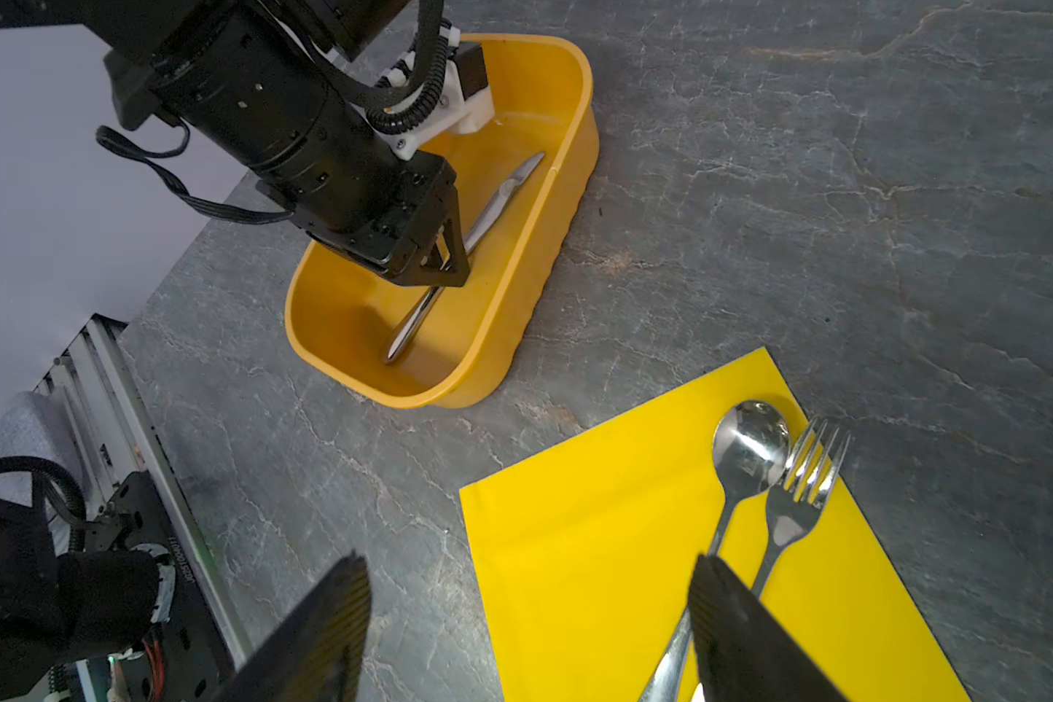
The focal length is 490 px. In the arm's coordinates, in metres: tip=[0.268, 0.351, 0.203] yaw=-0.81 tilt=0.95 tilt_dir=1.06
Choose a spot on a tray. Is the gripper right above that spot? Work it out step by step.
Tray: pixel (524, 306)
Spot straight below the gripper: (663, 556)
Error right in the image: about -0.065 m
Error up in the image: about 0.132 m
Image right, in the arm's axes = (cos(yaw), sin(yaw)) = (cos(-0.81), sin(-0.81)) = (0.689, -0.724)
Image up, in the arm's axes = (-sin(yaw), cos(yaw)) = (0.724, 0.689)
Move = error right * image right + error up * image up = -0.065 * (0.689, -0.724) + 0.132 * (0.724, 0.689) = (0.051, 0.138) m
Target = tip + move = (0.268, 0.351) + (0.051, 0.138) = (0.319, 0.489) m
Length of the move = sqrt(0.051^2 + 0.138^2) = 0.147 m
Lined up (within 0.02 m)? 0.147 >= 0.02, so no
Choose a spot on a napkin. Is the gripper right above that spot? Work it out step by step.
Napkin: pixel (577, 564)
Spot straight below the gripper: (663, 556)
Error right in the image: about -0.047 m
Error up in the image: about -0.004 m
Image right, in the arm's axes = (cos(yaw), sin(yaw)) = (cos(-0.81), sin(-0.81)) = (0.689, -0.724)
Image up, in the arm's axes = (-sin(yaw), cos(yaw)) = (0.724, 0.689)
Move = error right * image right + error up * image up = -0.047 * (0.689, -0.724) + (-0.004) * (0.724, 0.689) = (-0.035, 0.031) m
Target = tip + move = (0.268, 0.351) + (-0.035, 0.031) = (0.233, 0.382) m
Length of the move = sqrt((-0.035)^2 + 0.031^2) = 0.047 m
Lined up (within 0.02 m)? 0.047 >= 0.02, so no
